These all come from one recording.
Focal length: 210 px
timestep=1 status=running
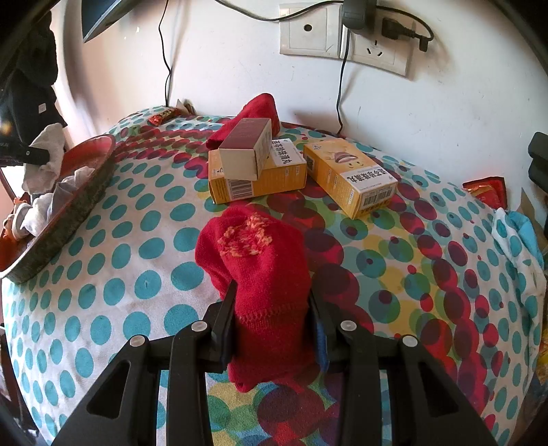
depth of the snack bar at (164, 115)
0.340 meters
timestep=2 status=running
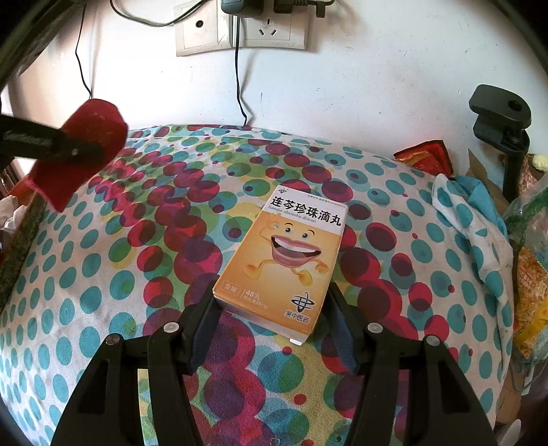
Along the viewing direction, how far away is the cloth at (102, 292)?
0.115 meters
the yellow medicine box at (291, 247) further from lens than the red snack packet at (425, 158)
no
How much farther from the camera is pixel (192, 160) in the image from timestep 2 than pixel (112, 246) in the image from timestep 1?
0.059 meters
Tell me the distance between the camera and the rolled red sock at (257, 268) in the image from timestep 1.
0.094 meters
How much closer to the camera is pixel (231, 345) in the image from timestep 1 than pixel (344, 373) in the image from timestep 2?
0.020 meters
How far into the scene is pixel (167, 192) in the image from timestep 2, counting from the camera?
0.182 meters
